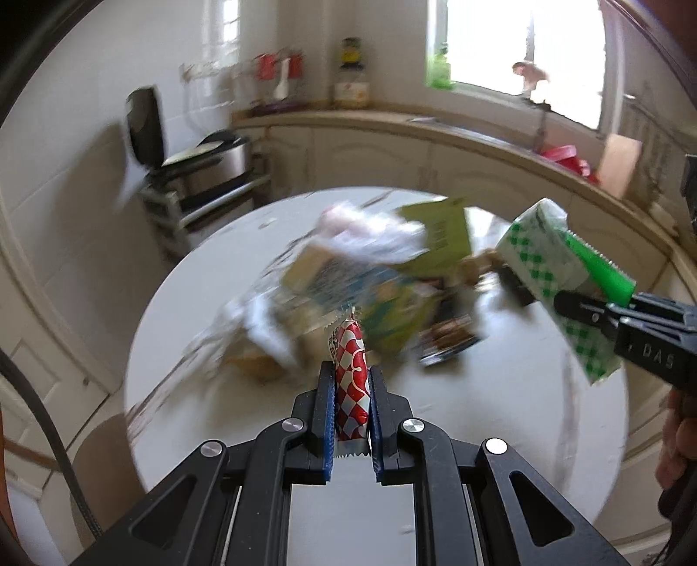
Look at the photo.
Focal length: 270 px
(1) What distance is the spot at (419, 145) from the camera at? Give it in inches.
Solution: The spot at (419, 145) sits about 35.0 inches away.
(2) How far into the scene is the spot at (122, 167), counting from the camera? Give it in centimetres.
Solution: Estimated at 71.7 centimetres.
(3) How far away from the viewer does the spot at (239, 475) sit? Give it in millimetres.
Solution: It's 65 millimetres away.
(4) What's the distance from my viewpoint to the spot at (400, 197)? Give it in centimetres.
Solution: Roughly 64.3 centimetres.
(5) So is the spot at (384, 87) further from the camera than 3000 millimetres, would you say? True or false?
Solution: False
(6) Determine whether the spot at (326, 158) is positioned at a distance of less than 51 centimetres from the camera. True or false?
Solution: False
